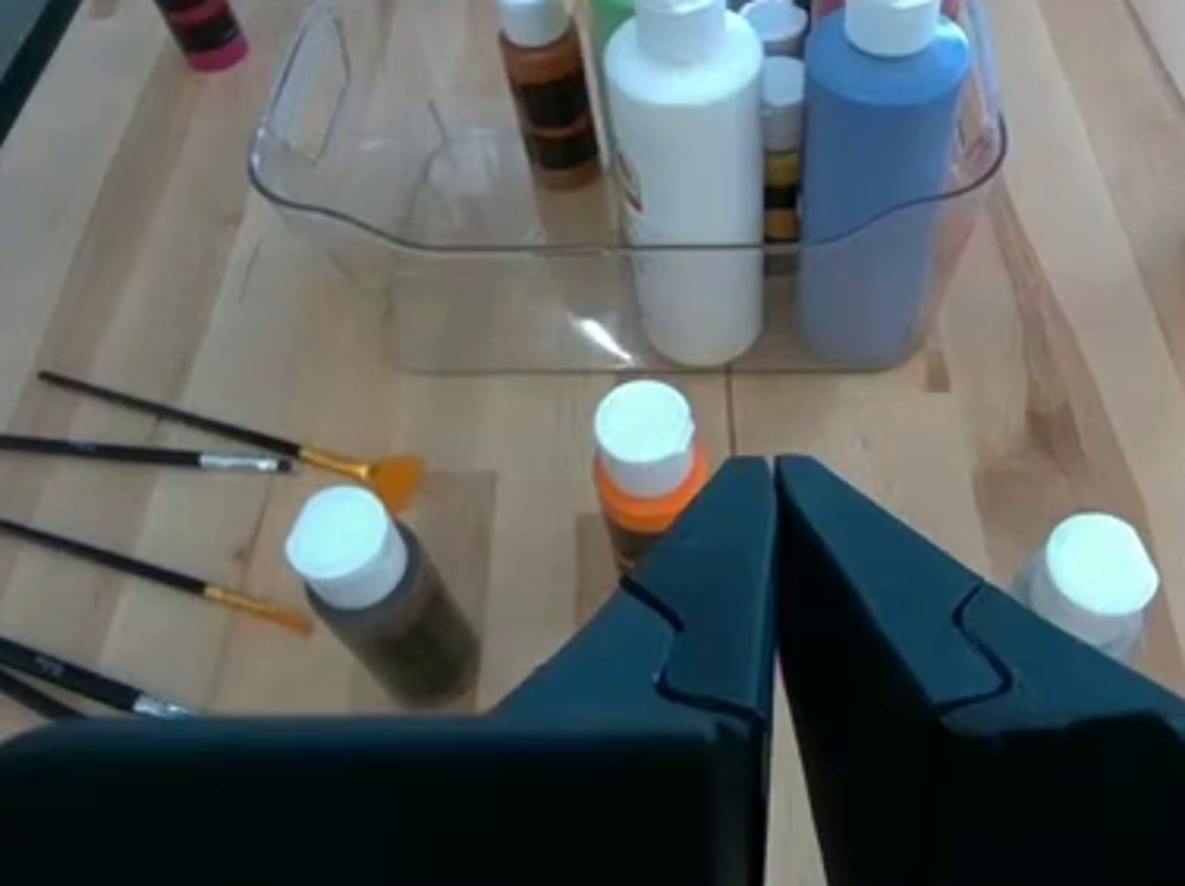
Suppose the picture is spun 180°: on which side of the white-capped small paint bottle at (1085, 582) does the white cap at (344, 545) land, left or right?
A: right
B: left
A: right
If the white-capped small paint bottle at (1085, 582) were slid straight toward the white cap at (344, 545), would it move right or left across the image?
A: left
B: right
A: left
